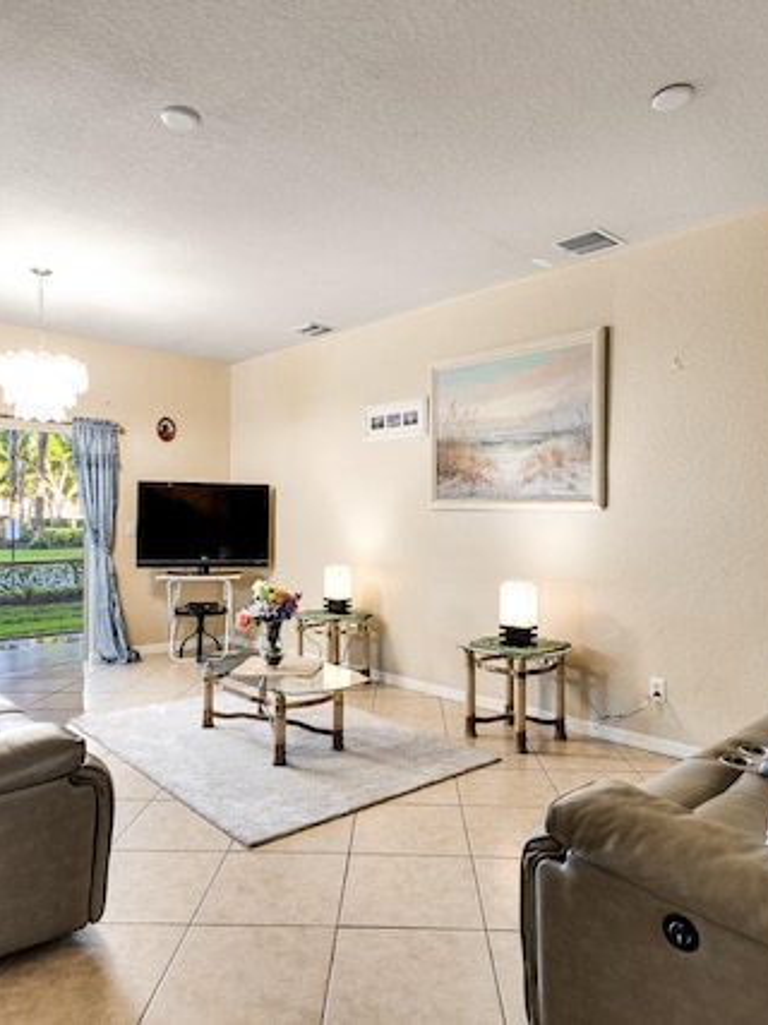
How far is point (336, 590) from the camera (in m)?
5.133
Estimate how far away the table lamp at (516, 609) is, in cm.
393.2
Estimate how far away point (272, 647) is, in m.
3.850
